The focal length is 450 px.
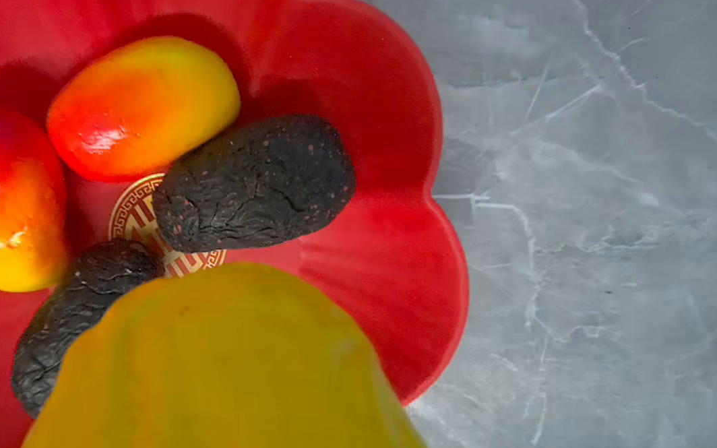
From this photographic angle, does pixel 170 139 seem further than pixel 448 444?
No

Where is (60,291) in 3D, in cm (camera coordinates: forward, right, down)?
(16.2, -12.0, 2.6)

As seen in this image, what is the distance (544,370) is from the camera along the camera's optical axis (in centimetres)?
27.3

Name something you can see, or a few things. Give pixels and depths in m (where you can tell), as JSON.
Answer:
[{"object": "red dish", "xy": [364, 77], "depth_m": 0.187}, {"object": "yellow fruit", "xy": [222, 440]}]

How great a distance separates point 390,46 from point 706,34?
177 mm

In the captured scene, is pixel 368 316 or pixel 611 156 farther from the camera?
pixel 611 156

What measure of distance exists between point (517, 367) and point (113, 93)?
0.774ft

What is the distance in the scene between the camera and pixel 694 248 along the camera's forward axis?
283 millimetres

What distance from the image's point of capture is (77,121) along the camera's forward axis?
0.500ft

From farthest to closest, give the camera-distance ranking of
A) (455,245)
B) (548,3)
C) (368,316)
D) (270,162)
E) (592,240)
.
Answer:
(592,240), (548,3), (368,316), (455,245), (270,162)

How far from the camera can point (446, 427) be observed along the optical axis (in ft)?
0.87

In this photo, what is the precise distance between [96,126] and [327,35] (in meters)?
0.10

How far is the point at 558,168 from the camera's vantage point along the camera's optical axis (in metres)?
0.26

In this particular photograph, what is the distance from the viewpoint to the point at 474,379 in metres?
0.27

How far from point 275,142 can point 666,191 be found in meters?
0.21

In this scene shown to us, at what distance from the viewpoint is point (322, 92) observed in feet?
0.65

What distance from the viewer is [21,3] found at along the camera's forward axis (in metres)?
0.15

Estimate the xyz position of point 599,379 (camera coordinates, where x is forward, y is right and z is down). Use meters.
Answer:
(0.281, 0.118, 0.075)
